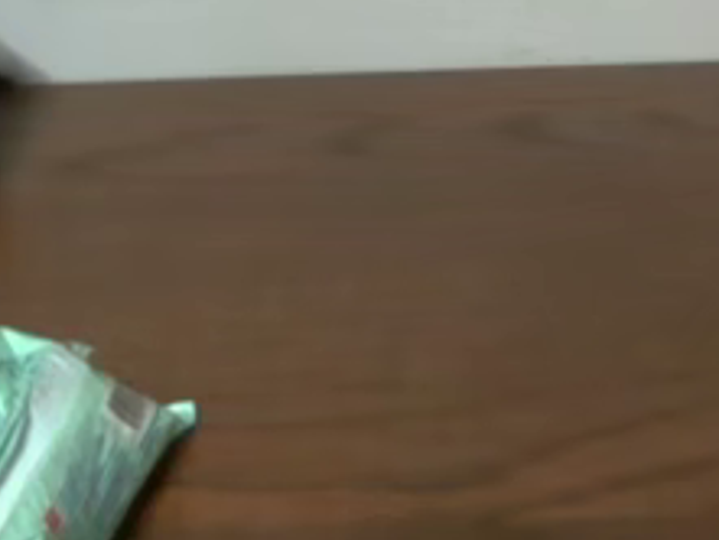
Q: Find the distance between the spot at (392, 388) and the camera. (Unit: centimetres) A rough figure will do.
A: 37 cm
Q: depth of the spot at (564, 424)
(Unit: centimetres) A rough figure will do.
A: 35 cm
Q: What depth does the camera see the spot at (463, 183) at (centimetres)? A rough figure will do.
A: 49 cm
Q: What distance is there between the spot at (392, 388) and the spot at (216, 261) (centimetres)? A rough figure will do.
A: 11 cm
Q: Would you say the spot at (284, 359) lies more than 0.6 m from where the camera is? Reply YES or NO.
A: NO
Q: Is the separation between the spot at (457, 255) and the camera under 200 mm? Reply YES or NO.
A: NO
